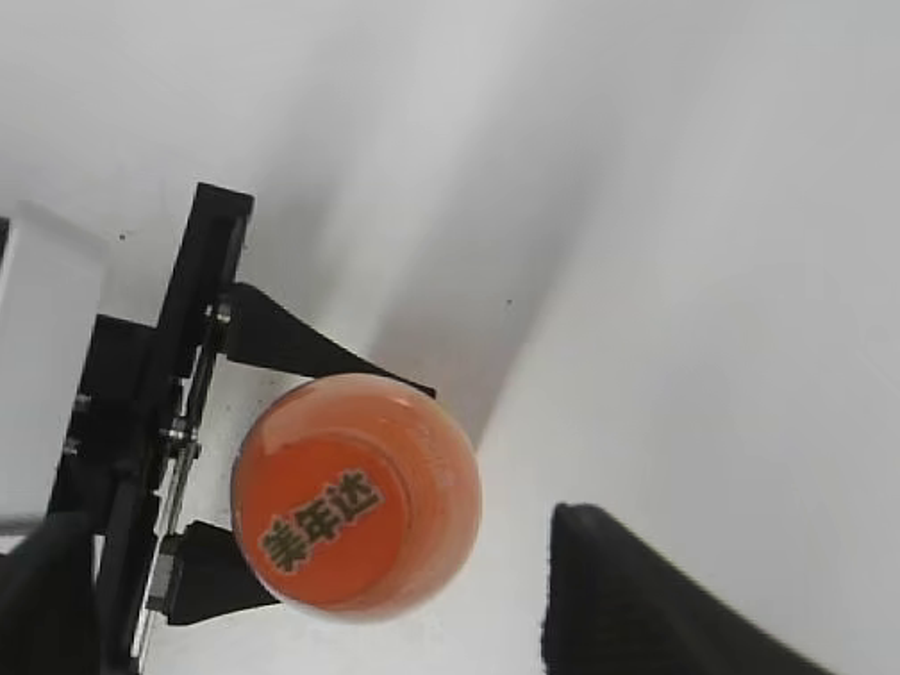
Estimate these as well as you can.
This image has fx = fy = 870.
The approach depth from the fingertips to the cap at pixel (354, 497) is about 1.3 in.
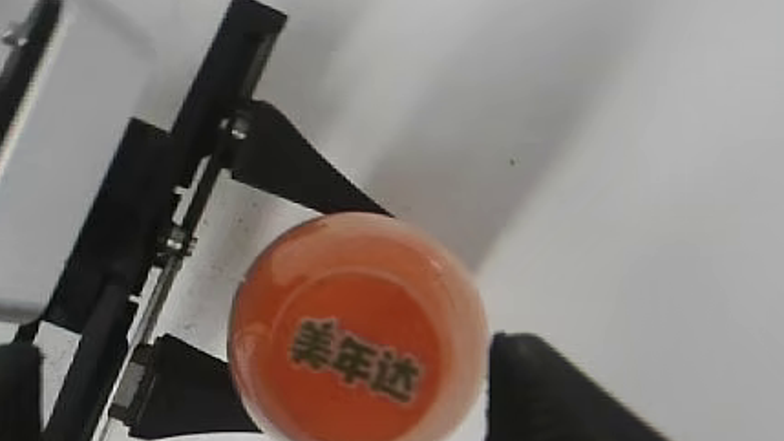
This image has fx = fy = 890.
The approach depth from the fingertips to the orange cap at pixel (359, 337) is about 1.2 in.
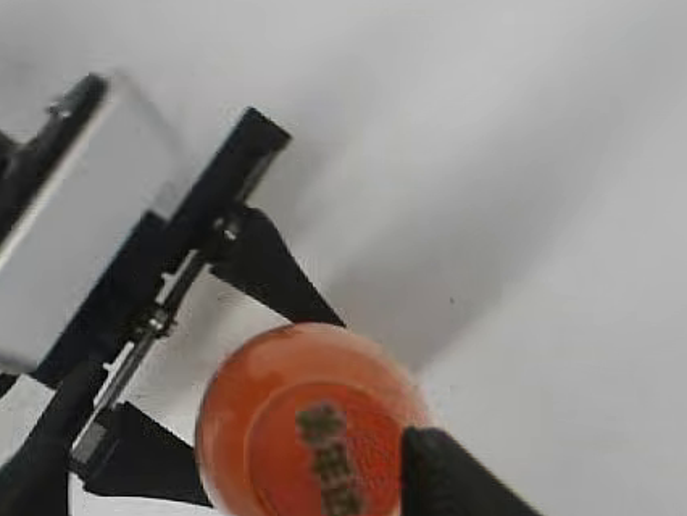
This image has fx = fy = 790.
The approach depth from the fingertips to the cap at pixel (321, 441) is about 0.9 in.
